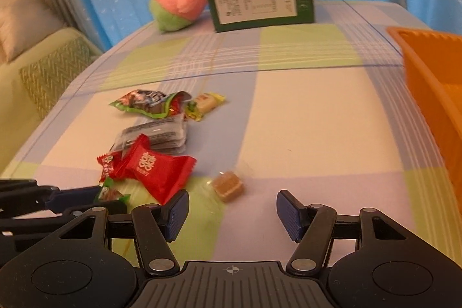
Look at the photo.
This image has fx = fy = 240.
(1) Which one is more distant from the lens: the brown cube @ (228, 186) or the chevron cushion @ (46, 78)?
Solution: The chevron cushion.
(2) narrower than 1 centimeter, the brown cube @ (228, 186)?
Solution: No.
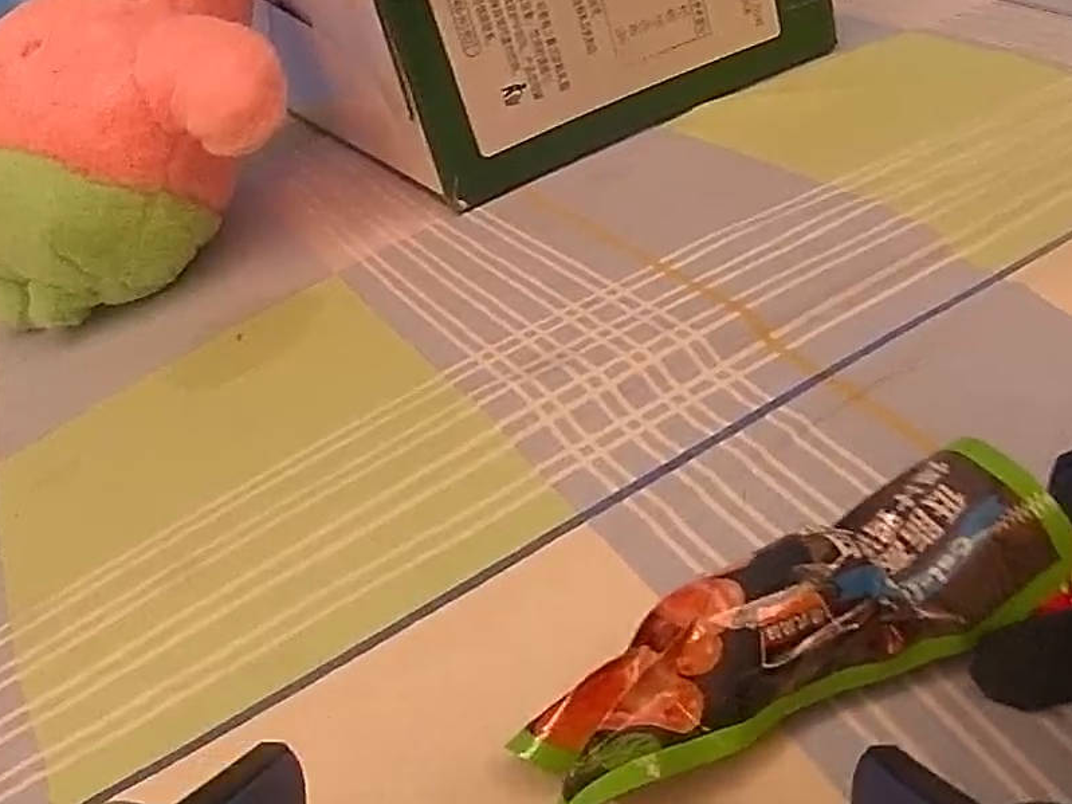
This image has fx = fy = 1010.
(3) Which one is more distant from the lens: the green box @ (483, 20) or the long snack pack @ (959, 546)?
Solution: The green box.
